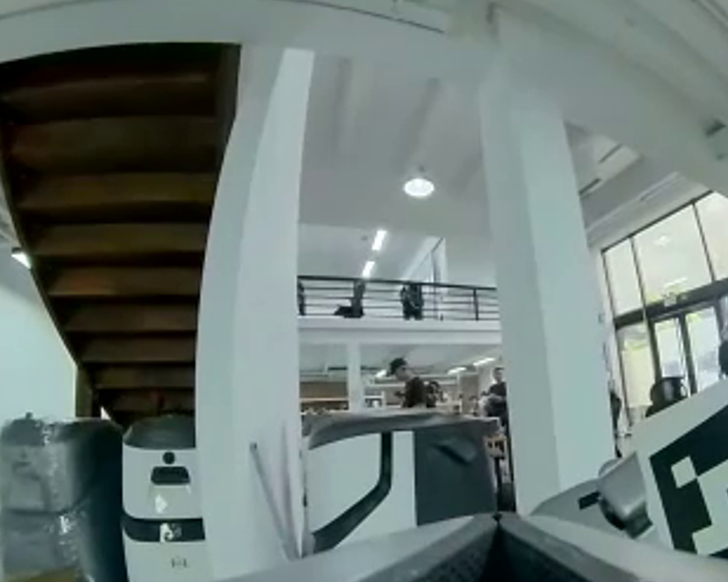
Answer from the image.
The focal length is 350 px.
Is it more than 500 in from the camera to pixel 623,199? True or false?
False.
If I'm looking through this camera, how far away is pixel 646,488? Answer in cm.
9.0 cm.
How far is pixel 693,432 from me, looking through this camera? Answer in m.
0.081 m.
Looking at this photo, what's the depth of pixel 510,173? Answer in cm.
108.9 cm.
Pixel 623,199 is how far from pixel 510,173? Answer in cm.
569.3 cm.
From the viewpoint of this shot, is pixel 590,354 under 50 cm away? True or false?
False.
